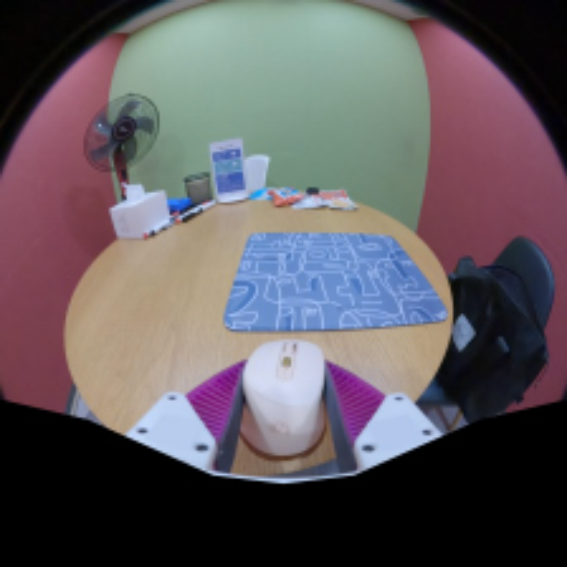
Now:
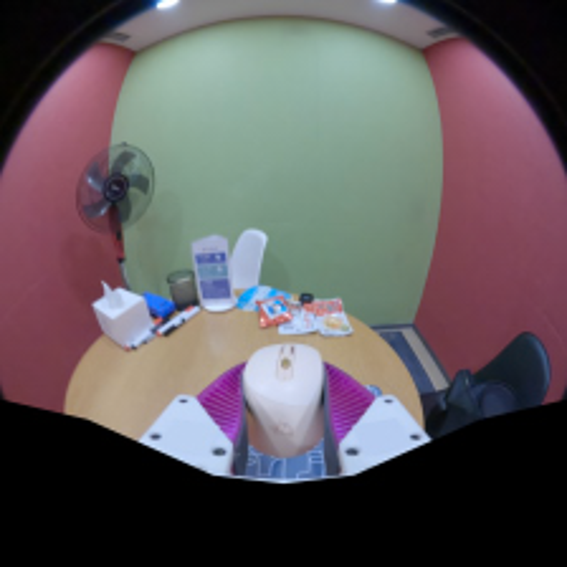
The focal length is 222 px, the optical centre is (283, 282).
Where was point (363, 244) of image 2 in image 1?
[358, 171]
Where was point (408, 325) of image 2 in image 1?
hidden
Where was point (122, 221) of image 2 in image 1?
[127, 161]
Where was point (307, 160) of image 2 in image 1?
[301, 98]
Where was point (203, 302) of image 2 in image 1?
[218, 196]
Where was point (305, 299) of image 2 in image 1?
[311, 191]
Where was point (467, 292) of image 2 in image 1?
[460, 218]
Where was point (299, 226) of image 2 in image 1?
[297, 154]
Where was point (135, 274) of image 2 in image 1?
hidden
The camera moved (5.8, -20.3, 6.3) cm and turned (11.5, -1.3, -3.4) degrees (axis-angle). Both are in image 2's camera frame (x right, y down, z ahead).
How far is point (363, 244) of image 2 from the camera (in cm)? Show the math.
Match in image 1: (358, 171)
Lens distortion: too large to triangulate
Estimated depth ~ 136.8 cm
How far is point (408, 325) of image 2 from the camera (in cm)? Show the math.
Match in image 1: hidden, so can't triangulate
Estimated depth ~ 171.0 cm
